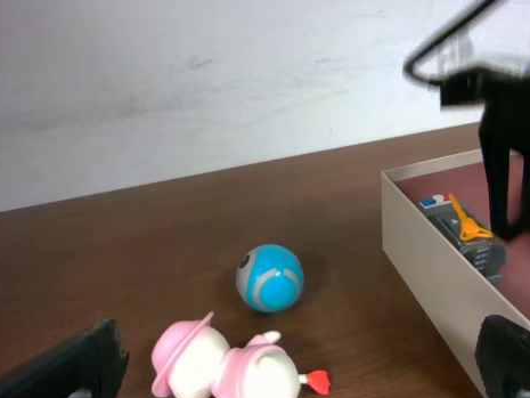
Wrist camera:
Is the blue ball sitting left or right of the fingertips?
Left.
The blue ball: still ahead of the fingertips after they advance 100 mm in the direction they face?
yes
